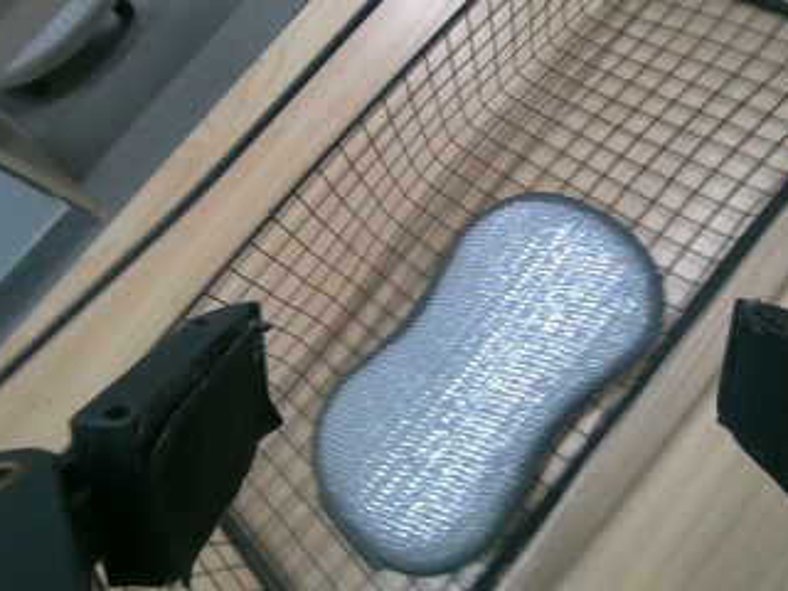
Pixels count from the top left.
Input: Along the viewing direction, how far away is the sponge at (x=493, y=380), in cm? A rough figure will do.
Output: 22 centimetres
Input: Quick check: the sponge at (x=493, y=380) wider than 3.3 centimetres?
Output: Yes
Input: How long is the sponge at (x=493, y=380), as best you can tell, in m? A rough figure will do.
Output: 0.17 metres
